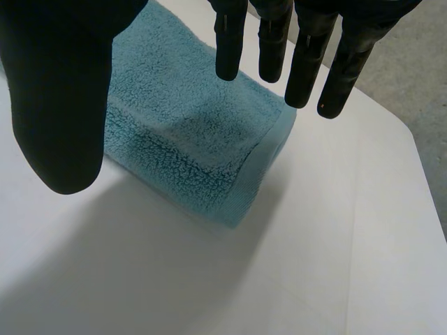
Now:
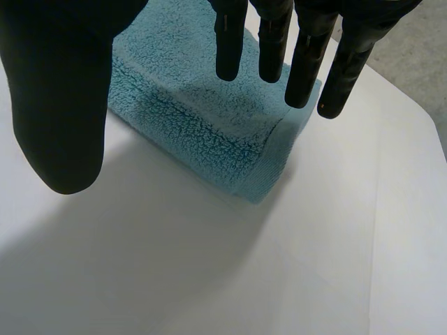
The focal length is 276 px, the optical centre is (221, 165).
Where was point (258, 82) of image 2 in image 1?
[236, 107]
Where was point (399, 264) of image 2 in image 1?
[379, 278]
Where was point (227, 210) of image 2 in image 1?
[209, 237]
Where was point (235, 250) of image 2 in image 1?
[217, 277]
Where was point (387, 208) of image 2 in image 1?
[366, 223]
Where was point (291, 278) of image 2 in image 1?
[273, 301]
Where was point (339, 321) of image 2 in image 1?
out of view
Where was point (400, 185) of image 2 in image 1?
[379, 199]
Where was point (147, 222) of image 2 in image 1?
[130, 255]
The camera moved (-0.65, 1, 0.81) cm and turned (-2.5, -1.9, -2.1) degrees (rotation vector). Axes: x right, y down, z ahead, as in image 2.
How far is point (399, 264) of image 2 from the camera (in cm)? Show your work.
Same point in image 1: (379, 278)
Lens distortion: small
Without the rotation = (379, 278) rotated by (2.5, 1.9, 2.1) degrees = (384, 272)
Disparity in x = 384 - 399 = -15 px
Pixels from centre = 384 - 221 = 163 px
Depth = (focal length * move right - pixels from centre * move ahead) / disparity = (276 * (-0.65) - 163 * 0.81) / (-15) = (-179.4 - 132.03) / (-15) = -311.43 / (-15) = 20.8 cm
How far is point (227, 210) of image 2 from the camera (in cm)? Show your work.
Same point in image 1: (209, 237)
Lens distortion: small
Without the rotation = (209, 237) rotated by (2.5, 1.9, 2.1) degrees = (216, 224)
Disparity in y = 224 - 210 = 14 px
Pixels from centre = 224 - 165 = 59 px
Depth = (focal length * move down - pixels from centre * move ahead) / disparity = (276 * 1 - 59 * 0.81) / 14 = (276 - 47.79) / 14 = 228.21 / 14 = 16.3 cm
